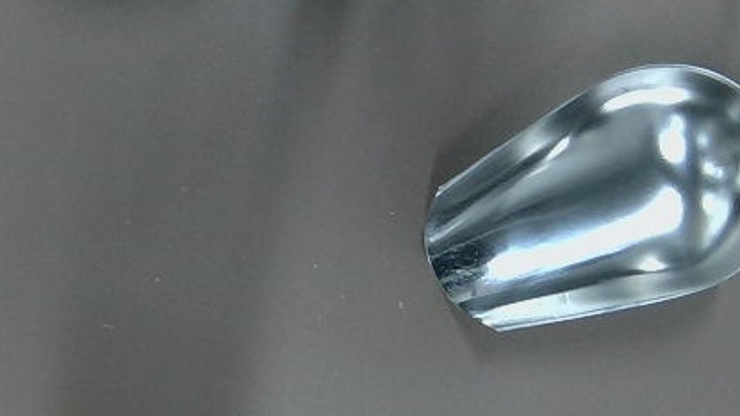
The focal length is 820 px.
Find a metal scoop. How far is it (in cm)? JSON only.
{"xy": [639, 195], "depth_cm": 35.6}
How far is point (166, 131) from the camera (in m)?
0.39
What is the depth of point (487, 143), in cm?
38.5
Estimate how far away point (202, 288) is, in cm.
38.6
